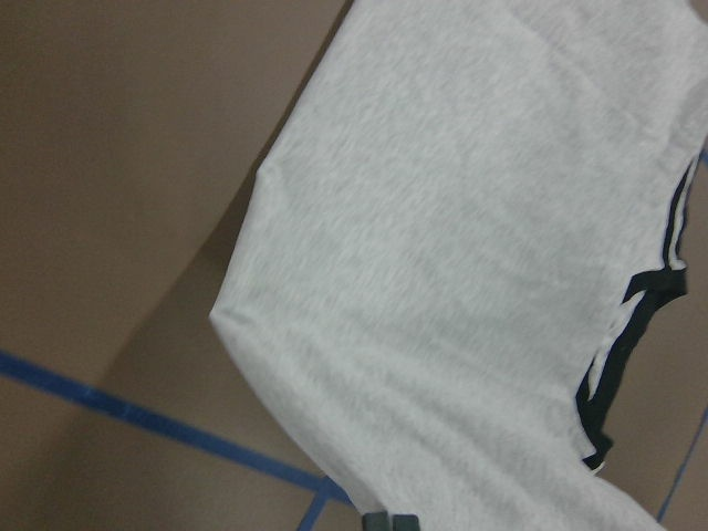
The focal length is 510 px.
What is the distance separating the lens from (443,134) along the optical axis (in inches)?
12.93

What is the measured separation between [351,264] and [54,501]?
198 millimetres

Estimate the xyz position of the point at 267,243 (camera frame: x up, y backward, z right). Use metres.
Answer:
(0.013, -0.278, -0.047)

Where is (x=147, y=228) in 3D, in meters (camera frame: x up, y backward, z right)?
(0.020, -0.263, -0.106)

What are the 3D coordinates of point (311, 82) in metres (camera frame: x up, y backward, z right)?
(0.104, -0.288, -0.024)

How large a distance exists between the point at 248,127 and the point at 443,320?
17.0 cm

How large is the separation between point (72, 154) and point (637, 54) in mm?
405

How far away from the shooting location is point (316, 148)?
0.292 m

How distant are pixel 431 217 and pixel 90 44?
20.8 cm

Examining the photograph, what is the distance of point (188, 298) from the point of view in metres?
0.275

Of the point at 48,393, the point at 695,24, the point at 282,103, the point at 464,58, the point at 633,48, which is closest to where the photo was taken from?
the point at 48,393

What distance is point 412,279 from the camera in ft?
1.059

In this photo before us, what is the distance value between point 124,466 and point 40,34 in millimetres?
217

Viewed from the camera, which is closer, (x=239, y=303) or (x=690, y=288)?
(x=239, y=303)

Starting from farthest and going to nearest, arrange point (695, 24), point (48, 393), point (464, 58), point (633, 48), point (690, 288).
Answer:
1. point (690, 288)
2. point (695, 24)
3. point (633, 48)
4. point (464, 58)
5. point (48, 393)

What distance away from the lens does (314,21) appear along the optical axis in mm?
287

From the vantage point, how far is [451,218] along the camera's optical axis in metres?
0.338

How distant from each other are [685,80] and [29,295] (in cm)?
50.2

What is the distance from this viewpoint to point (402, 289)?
31.9 cm

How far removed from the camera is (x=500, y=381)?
36.5cm

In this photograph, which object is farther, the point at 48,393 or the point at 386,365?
the point at 386,365

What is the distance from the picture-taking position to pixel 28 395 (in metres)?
0.250

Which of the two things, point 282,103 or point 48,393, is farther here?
point 282,103
